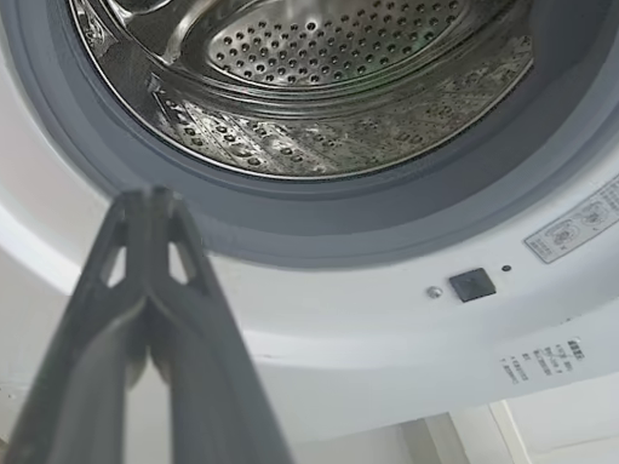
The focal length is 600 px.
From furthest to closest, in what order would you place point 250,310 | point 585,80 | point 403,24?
1. point 403,24
2. point 250,310
3. point 585,80

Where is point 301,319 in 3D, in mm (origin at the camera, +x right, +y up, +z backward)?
(-8, -63, -454)

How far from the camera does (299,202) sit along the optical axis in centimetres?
44.0

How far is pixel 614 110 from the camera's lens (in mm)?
345

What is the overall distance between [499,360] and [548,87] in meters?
0.180

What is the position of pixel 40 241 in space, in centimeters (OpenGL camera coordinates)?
(-19.1, -0.9, -40.4)

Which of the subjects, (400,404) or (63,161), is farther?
(400,404)

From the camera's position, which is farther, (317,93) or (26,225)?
(317,93)

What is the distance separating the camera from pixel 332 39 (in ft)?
2.401

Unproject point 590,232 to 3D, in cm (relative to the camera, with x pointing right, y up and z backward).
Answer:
(16.0, 0.2, -39.9)

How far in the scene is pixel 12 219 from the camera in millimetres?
390

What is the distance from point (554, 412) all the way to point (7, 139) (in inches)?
78.09

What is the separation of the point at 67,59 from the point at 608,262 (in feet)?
1.147

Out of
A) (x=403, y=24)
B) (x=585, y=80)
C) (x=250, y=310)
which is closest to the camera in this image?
(x=585, y=80)

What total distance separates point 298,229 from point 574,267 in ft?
0.546

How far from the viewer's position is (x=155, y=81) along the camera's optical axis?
69.9 centimetres

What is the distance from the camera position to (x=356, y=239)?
405 millimetres

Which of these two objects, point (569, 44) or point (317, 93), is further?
point (317, 93)

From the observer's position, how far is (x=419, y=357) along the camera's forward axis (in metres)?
0.448

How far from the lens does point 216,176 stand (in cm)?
44.1

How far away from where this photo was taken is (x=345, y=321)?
0.453 metres

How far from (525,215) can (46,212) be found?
305 millimetres

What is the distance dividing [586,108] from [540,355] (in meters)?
0.173
